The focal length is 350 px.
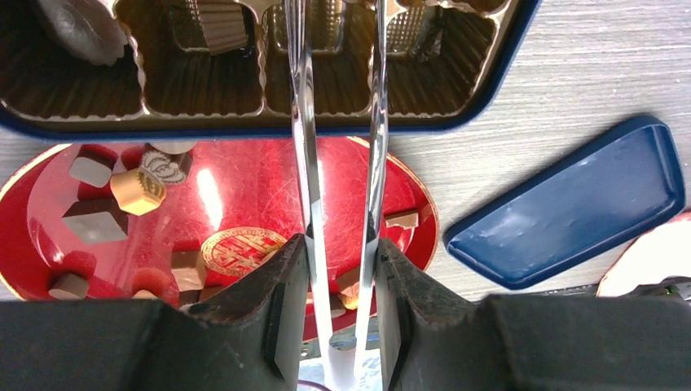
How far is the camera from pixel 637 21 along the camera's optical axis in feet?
0.631

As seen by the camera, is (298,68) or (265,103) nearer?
(298,68)

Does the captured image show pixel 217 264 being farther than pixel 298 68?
Yes

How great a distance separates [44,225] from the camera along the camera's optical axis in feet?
0.745

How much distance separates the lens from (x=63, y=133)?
12.5 cm

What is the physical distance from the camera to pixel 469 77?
0.147 meters

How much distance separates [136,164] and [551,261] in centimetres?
41.6

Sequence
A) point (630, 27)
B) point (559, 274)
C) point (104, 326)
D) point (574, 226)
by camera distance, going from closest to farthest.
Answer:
point (104, 326)
point (630, 27)
point (574, 226)
point (559, 274)

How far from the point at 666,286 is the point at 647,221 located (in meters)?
0.240

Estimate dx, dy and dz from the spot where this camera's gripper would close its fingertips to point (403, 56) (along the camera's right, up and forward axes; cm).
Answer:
(3.2, 9.0, 2.9)

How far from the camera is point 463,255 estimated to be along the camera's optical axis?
349mm

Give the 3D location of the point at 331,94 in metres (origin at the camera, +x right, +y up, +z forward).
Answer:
(-0.006, 0.045, 0.153)

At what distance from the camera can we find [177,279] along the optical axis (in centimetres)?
27.2

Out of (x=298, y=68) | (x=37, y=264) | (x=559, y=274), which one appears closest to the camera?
(x=298, y=68)

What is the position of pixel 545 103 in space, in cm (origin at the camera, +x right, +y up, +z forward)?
(12.9, 6.1, 22.6)

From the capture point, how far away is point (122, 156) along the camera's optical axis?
0.644 feet

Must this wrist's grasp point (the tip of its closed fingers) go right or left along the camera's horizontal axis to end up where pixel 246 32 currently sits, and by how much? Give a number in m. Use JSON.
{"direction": "left", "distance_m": 0.041}

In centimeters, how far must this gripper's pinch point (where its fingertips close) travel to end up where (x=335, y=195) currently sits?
10.5

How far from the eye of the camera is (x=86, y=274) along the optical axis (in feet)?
0.894

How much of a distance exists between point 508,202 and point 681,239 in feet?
0.961

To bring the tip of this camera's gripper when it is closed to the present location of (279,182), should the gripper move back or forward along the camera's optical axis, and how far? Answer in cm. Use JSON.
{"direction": "forward", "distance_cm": 8.4}

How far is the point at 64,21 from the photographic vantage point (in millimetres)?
126

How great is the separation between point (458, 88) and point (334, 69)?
5.7 cm

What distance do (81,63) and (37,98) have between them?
0.078 feet

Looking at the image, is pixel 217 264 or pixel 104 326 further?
pixel 217 264

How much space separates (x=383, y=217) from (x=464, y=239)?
0.315 feet

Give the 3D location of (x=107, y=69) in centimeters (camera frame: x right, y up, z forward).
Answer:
(-9.7, 5.2, 14.2)
